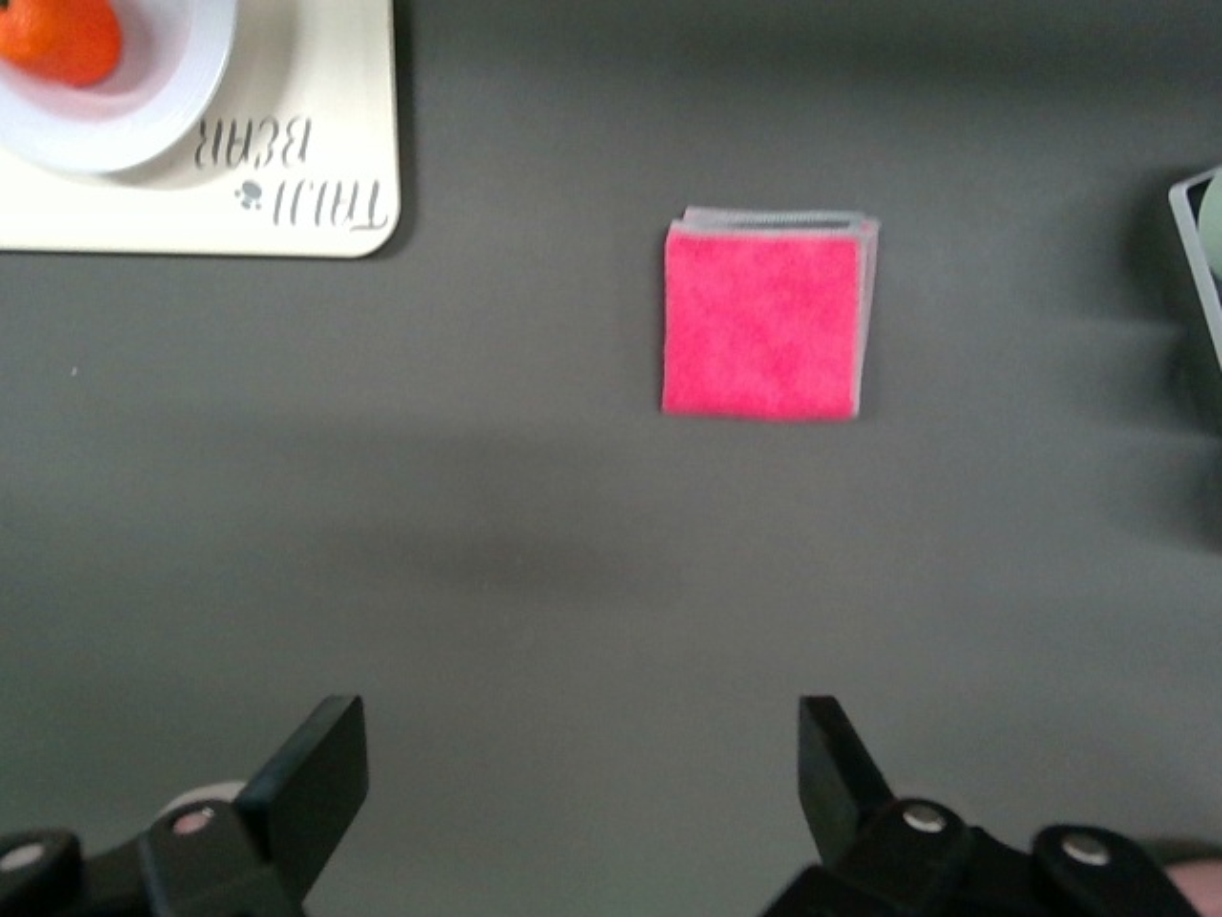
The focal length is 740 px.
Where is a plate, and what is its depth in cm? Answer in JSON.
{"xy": [100, 128], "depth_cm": 48.1}
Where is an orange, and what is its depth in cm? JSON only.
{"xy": [62, 39], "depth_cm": 43.6}
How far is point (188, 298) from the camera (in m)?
0.511
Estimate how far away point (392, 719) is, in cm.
56.5
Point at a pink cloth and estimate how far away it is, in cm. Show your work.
Pixel: (770, 291)
Endpoints: (767, 419), (772, 214)
Size in pixels = √((772 - 767)² + (419 - 214)²) = 205 px
Physical size ≈ 12.3 cm
Depth = focal length × physical size / size in pixels = 740 × 12.3 / 205 = 44.4 cm
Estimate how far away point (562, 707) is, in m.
0.543
